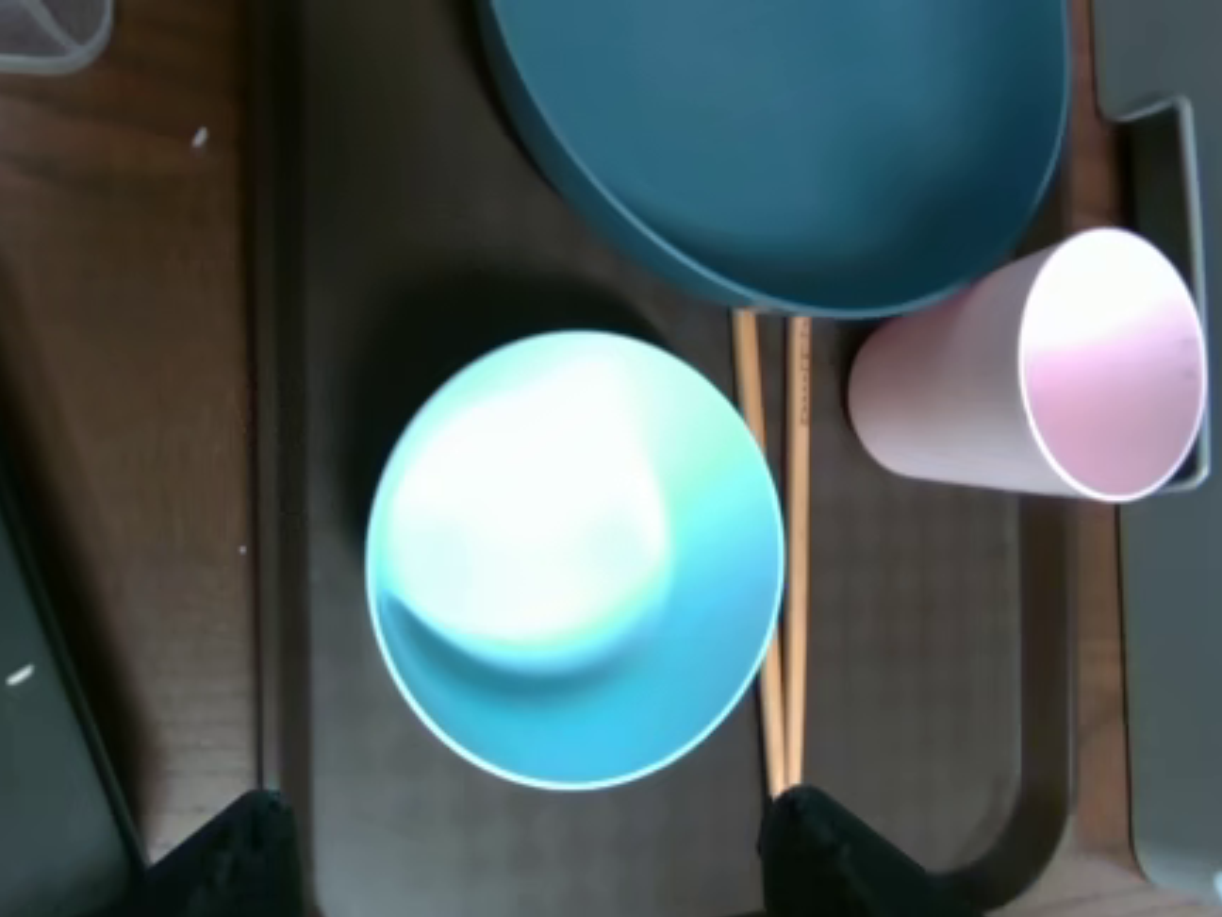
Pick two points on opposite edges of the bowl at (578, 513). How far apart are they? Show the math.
True size ~ 12.1 cm
Opposite edges: (574, 332), (574, 788)
Size in pixels = 788 - 332 = 456 px
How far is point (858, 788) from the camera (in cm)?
33.1
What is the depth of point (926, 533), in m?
0.341
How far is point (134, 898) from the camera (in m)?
0.069
